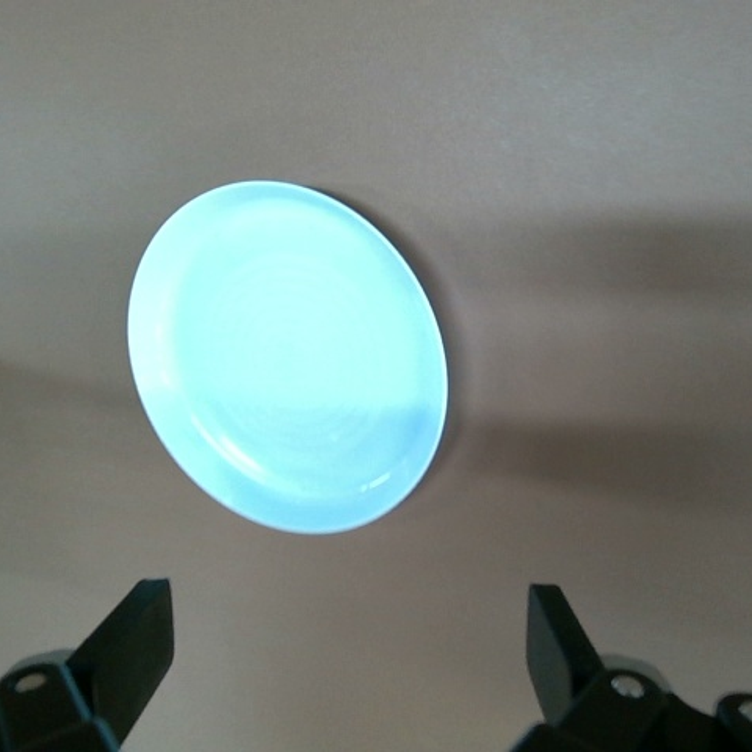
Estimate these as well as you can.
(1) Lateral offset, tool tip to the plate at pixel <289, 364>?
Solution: 4.4 cm to the left, approximately.
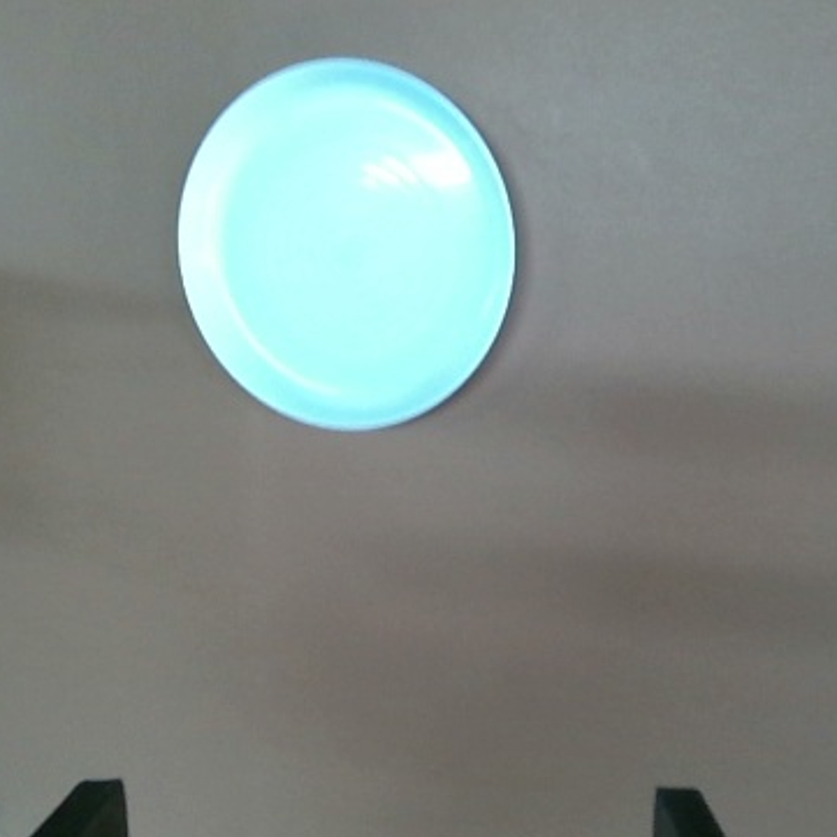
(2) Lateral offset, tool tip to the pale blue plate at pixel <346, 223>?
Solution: 4.5 cm to the left, approximately.
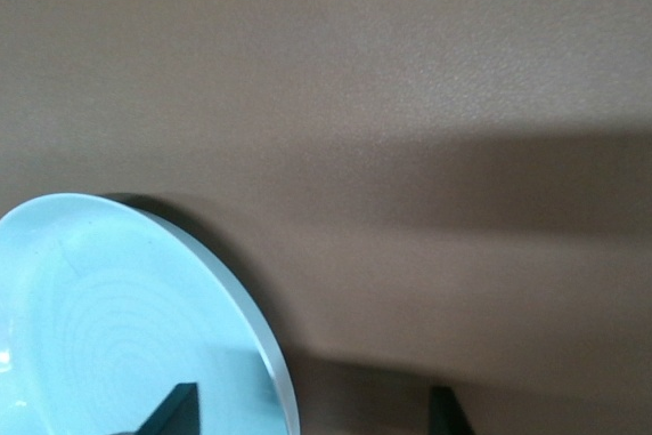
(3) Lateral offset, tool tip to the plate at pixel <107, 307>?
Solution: 9.6 cm to the left, approximately.
